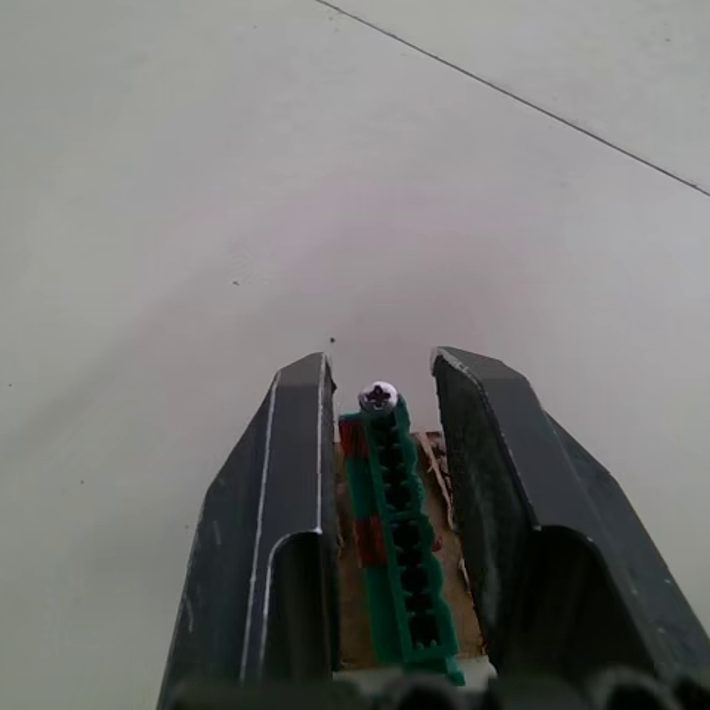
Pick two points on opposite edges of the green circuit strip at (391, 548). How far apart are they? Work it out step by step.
Real span ~ 1.2 cm
Opposite edges: (360, 555), (434, 540)
Span in the image = sqrt((434 - 360)**2 + (555 - 540)**2) = 76 px
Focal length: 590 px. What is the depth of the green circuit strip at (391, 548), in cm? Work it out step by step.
Depth = focal length * real span / span in the image = 590 * 1.2 / 76 = 9.3 cm
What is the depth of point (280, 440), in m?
0.07
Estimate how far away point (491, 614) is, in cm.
7.1
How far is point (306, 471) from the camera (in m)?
0.07
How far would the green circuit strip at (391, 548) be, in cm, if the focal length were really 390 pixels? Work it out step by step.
Depth = focal length * real span / span in the image = 390 * 1.2 / 76 = 6.2 cm
